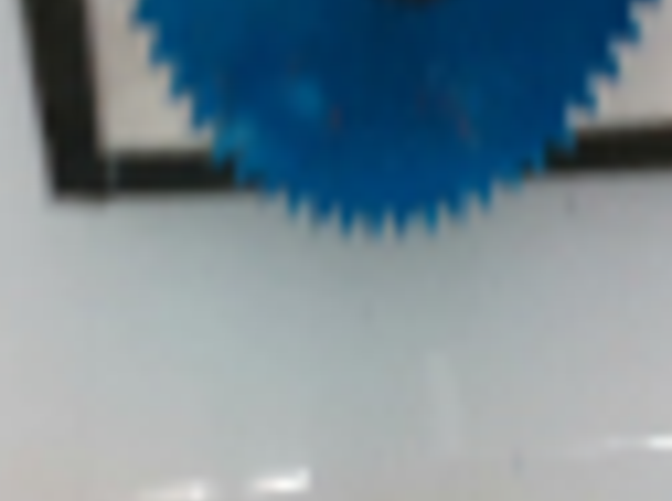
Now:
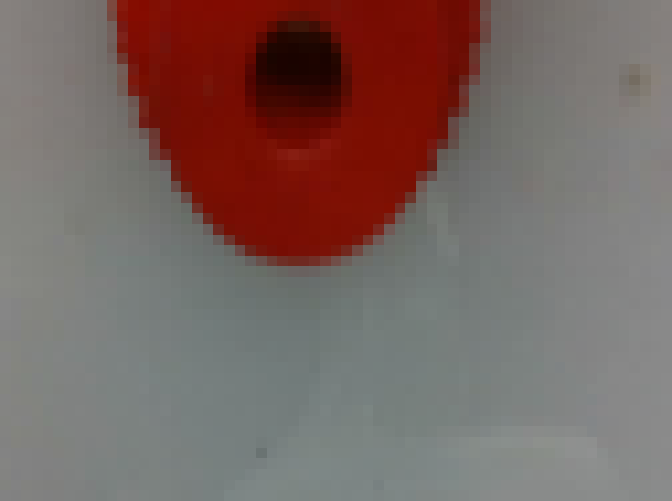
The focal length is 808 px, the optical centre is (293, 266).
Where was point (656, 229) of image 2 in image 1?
out of view
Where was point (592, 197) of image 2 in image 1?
out of view
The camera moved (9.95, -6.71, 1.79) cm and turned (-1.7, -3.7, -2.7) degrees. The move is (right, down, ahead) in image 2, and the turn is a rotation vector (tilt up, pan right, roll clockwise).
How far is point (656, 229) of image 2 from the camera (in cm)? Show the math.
Same point in image 1: out of view, so can't triangulate
Depth ≈ 24.5 cm
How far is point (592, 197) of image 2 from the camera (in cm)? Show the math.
Same point in image 1: out of view, so can't triangulate
Depth ≈ 24.3 cm
